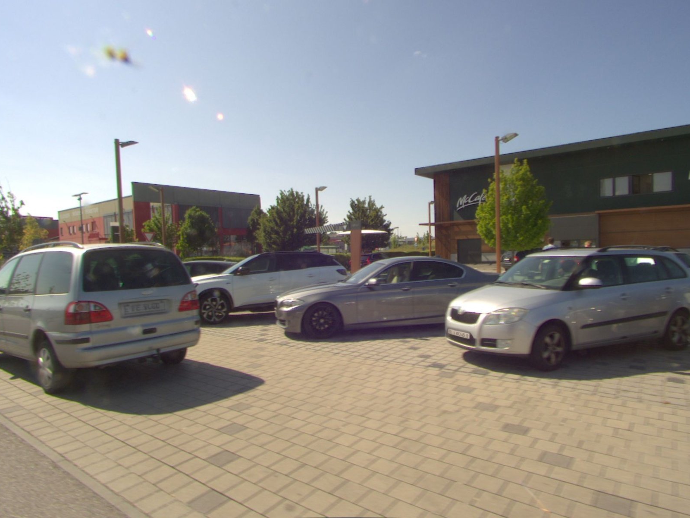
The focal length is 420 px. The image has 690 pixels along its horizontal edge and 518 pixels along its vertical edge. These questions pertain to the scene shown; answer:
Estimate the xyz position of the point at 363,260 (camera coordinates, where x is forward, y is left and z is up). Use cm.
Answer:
(2805, -121, -9)

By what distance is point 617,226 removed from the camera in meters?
33.3

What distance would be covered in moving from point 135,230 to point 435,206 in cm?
3646

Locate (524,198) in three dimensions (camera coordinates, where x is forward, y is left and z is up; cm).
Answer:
(1751, -741, 238)

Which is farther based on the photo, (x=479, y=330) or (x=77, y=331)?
(x=479, y=330)

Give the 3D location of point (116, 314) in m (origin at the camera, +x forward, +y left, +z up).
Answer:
(4.95, 2.67, -0.63)

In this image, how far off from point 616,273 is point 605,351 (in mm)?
1187

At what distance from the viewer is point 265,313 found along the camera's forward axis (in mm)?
11542

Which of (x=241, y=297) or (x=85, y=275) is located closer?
(x=85, y=275)

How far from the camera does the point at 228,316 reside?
33.7ft

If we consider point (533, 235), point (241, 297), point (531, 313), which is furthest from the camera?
point (533, 235)

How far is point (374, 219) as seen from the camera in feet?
133

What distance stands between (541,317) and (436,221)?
38.3 meters

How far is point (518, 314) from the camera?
527 centimetres

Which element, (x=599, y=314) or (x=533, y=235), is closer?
(x=599, y=314)

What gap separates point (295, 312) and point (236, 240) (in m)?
69.4

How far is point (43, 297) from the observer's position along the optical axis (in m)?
5.07

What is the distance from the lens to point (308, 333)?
8.27m

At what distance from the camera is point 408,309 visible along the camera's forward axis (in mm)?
8080

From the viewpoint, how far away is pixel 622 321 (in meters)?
5.64

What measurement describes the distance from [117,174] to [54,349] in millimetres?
13802

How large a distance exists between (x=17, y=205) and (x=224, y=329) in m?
16.8

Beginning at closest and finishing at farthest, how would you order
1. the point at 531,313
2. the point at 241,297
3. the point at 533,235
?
the point at 531,313 < the point at 241,297 < the point at 533,235
